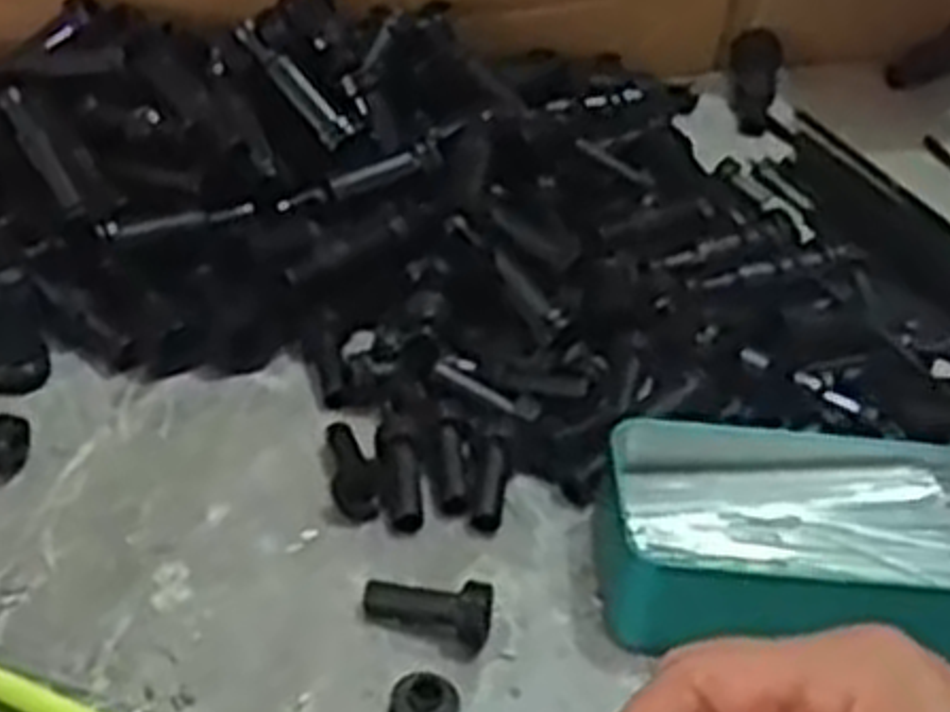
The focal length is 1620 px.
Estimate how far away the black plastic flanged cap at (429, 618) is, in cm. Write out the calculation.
Endpoints: (362, 611), (493, 612)
True size: about 3.8 cm
Apparent size = sqrt((493 - 362)^2 + (612 - 611)^2) = 131 px
Distance = focal length * true size / apparent size = 1620 * 3.8 / 131 = 47.0 cm
